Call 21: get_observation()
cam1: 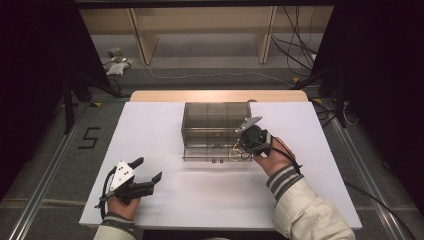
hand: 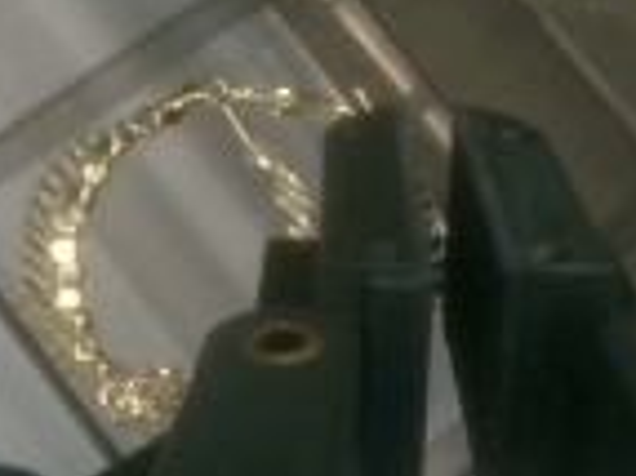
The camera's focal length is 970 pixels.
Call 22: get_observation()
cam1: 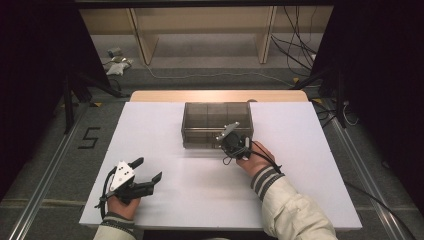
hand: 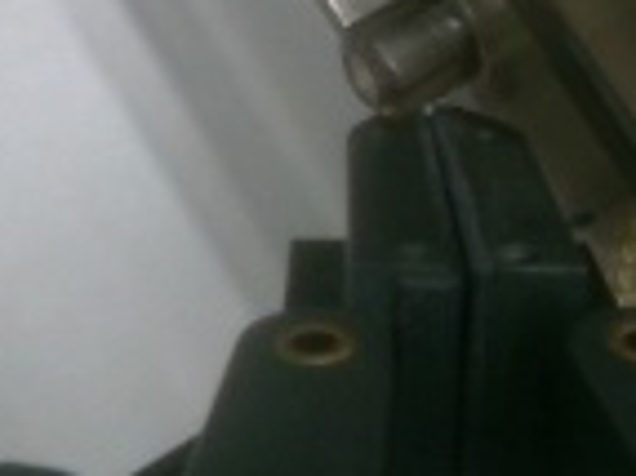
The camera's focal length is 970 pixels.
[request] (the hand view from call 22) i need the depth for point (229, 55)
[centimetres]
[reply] The camera is 14.8 cm from point (229, 55).
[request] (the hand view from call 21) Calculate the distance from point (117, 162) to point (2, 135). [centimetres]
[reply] Just about 2.2 cm.
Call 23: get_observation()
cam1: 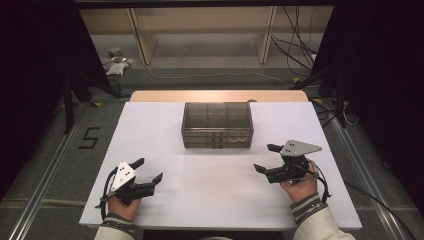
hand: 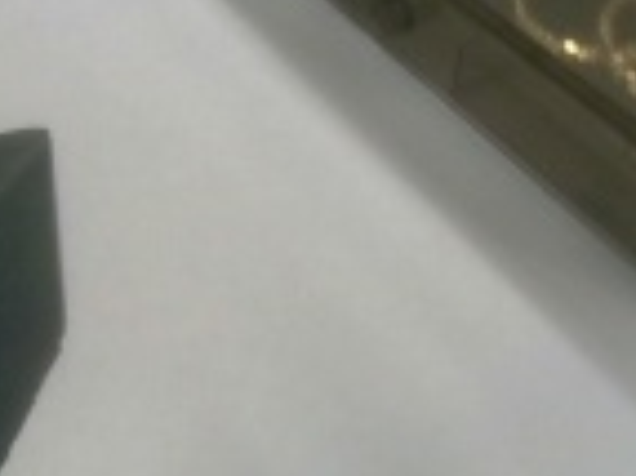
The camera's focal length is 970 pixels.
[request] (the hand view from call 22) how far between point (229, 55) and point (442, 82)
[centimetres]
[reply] It's about 6.1 cm.
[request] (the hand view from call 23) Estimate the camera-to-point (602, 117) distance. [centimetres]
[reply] Its depth is about 22.0 cm.
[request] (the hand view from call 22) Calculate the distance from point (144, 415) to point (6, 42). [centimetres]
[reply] That's roughly 5.8 cm.
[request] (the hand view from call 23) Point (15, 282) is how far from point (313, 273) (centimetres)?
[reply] ~14.8 cm
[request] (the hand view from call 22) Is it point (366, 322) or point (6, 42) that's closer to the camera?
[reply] Point (366, 322) is nearer the lens.
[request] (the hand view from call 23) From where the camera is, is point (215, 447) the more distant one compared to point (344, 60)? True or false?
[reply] false
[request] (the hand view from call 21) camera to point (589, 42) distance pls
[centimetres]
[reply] Close to 12.5 cm.
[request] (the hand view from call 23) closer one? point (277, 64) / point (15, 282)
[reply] Point (15, 282) is the nearer one.
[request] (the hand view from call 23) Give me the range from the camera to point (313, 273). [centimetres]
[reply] Close to 23.2 cm.
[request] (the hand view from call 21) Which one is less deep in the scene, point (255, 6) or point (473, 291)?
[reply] Point (473, 291) sits closer.
